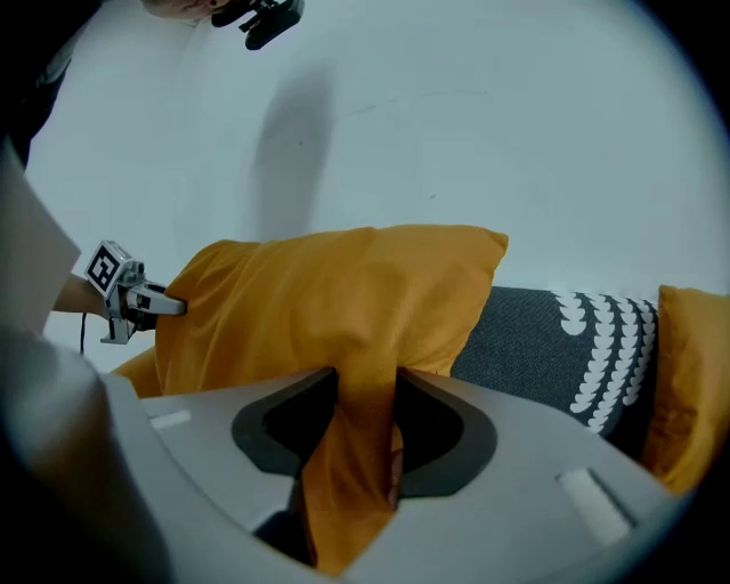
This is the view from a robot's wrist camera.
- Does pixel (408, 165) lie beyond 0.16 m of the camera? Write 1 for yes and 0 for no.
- 1
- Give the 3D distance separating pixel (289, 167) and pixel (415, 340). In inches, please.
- 14.7 in.
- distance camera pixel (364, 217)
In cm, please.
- 25.8 cm.
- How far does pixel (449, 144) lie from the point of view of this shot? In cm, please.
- 17.7 cm.
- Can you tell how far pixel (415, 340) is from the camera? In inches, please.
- 3.7 in.
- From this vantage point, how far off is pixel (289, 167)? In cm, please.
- 28.3 cm.
